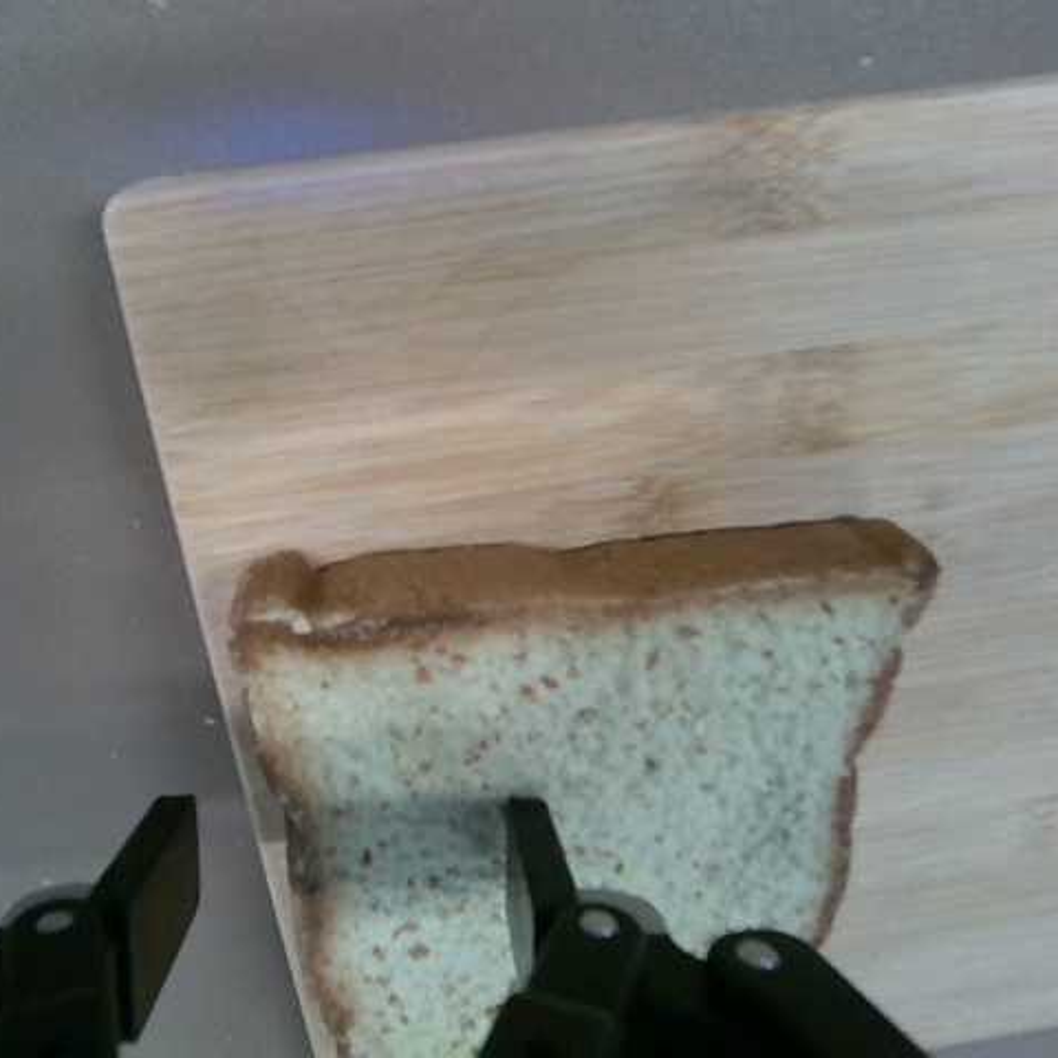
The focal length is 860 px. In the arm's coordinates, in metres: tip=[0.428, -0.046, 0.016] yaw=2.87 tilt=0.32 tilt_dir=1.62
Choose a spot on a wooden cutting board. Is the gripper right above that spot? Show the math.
Wooden cutting board: at (587, 329)
Spot straight below the gripper: (356, 843)
Gap right in the image ≈ 0.041 m
Gap up in the image ≈ 0.095 m
Image right, in the arm's axes = (cos(yaw), sin(yaw)) = (cos(2.87), sin(2.87)) = (-0.963, 0.268)
Image up, in the arm's axes = (-sin(yaw), cos(yaw)) = (-0.268, -0.963)
Move = gap right × image right + gap up × image up = 0.041 × (-0.963, 0.268) + 0.095 × (-0.268, -0.963) = (-0.065, -0.080) m
New position = tip + move = (0.428, -0.046) + (-0.065, -0.080) = (0.363, -0.126) m
Length of the move = √((-0.065)² + (-0.080)²) = 0.103 m
Lined up (within 0.02 m)? 0.103 ≥ 0.02, so no
